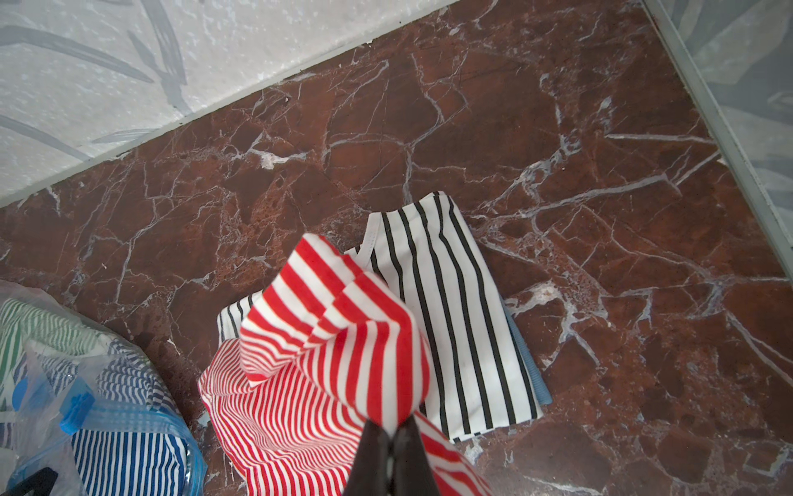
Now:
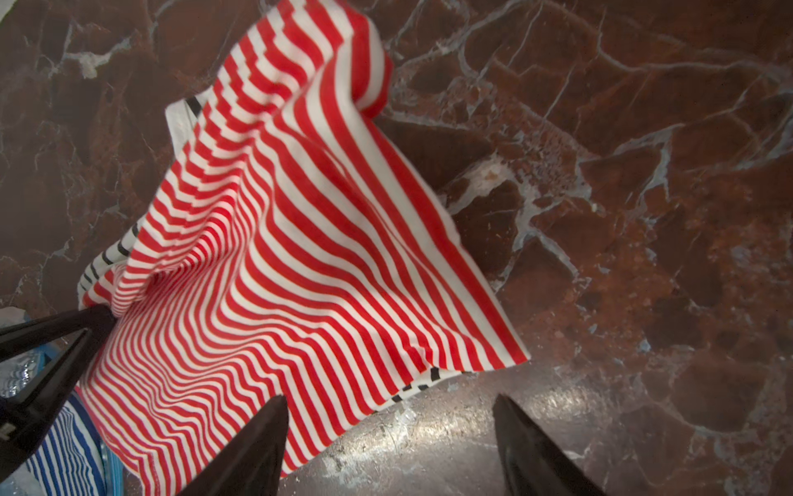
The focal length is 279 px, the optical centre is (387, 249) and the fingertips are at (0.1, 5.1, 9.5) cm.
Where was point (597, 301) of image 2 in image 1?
[611, 383]
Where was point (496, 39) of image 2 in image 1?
[554, 217]
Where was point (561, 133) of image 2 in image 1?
[591, 277]
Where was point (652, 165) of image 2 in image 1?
[641, 306]
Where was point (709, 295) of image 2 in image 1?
[676, 390]
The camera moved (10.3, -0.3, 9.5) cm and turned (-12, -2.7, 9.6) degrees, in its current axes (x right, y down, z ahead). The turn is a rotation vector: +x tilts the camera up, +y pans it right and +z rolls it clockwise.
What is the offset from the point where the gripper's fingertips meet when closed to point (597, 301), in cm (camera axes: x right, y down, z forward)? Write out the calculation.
In image 1: (611, 383)
Lens distortion: small
With the camera's turn undone = (611, 383) rotated by (12, 2.7, -9.6) degrees = (633, 283)
Parallax in x = 633 − 597 = 36 px
Pixels from centre = 633 − 387 = 246 px
Depth = (focal length × move right − pixels from centre × move ahead) / parallax = (279 × 10.3 − 246 × 9.5) / 36 = (2873.7 − 2337) / 36 = 536.7 / 36 = 14.9 cm
Right of the camera = (x − centre x) × depth / focal length = (597 − 387) × 14.9 / 279 = 11.2 cm
Down from the camera = (y − centre y) × depth / focal length = (301 − 249) × 14.9 / 279 = 2.8 cm
Offset = (right, down, depth) − fingertips = (11.2, 2.8, 14.9) − (0.1, 5.1, 9.5) = (11.1, -2.3, 5.4) cm
Between the fingers? no
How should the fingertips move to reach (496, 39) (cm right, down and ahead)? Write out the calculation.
In image 1: (554, 217)
Lens distortion: small, but non-square pixels can throw off triangulation
Depth by eye ≈ 15.2 cm
Right of the camera ≈ 6.0 cm
Down from the camera ≈ -10.7 cm
Offset = (right, down, depth) − fingertips = (6.0, -10.7, 15.2) − (0.1, 5.1, 9.5) = (5.9, -15.8, 5.7) cm
Between the fingers? no
